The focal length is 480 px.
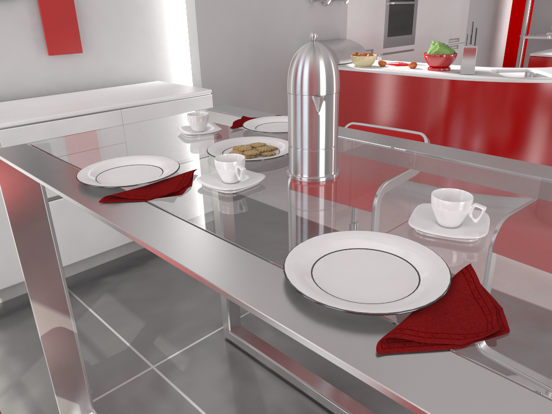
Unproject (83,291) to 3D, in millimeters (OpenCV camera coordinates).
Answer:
(-996, 436, 2470)

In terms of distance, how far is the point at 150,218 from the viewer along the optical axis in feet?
2.71

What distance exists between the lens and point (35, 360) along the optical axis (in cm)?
199

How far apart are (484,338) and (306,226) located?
342mm

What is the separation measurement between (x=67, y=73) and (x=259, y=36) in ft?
4.70

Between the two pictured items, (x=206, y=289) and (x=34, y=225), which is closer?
(x=34, y=225)

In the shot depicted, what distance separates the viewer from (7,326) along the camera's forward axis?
7.24 feet

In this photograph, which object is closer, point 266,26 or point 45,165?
point 45,165

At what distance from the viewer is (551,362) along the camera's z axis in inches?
18.7

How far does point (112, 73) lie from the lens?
10.3 ft

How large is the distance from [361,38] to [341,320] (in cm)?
440

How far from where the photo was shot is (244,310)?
7.47 ft

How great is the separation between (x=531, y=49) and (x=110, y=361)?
21.6 ft

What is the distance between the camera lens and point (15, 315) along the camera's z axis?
2.29m

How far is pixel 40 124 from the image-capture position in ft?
7.39

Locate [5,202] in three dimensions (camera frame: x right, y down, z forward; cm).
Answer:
(-75, -1, 132)

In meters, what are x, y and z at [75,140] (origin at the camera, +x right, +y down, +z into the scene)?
(-0.56, -0.19, 1.34)

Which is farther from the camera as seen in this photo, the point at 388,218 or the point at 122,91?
the point at 122,91

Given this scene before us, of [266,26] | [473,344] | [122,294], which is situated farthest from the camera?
[266,26]

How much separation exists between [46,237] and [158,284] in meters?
1.16

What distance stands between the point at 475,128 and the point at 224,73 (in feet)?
5.89

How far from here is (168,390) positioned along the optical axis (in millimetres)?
1815

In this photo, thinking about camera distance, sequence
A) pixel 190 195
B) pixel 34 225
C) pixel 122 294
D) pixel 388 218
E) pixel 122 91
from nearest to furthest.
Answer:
pixel 388 218
pixel 190 195
pixel 34 225
pixel 122 294
pixel 122 91
